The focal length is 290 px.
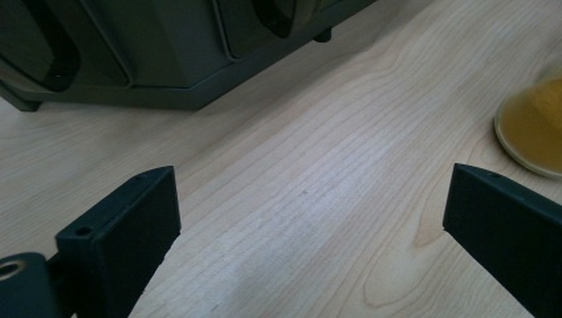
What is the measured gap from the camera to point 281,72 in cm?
21.8

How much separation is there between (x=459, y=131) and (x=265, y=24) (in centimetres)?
14.1

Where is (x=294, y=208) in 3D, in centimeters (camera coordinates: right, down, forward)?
(0.8, 2.8, 16.5)

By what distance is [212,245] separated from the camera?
0.15 meters

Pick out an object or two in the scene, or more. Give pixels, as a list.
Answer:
- yellow jar [534, 126]

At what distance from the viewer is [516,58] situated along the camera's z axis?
22.2 cm

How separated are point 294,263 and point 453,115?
146mm

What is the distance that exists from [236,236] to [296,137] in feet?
0.24

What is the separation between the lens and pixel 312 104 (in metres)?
0.20

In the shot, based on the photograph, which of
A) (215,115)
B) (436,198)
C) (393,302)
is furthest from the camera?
(215,115)

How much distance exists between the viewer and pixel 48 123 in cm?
19.4

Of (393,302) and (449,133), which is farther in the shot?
(449,133)

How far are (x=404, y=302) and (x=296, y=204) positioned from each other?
7.3 centimetres

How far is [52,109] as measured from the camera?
0.656 ft

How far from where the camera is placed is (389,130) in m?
0.19

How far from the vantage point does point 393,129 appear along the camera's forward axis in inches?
7.53

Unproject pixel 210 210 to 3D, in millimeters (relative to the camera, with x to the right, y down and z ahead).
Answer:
(-41, 29, 165)

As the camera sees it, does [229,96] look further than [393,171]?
Yes
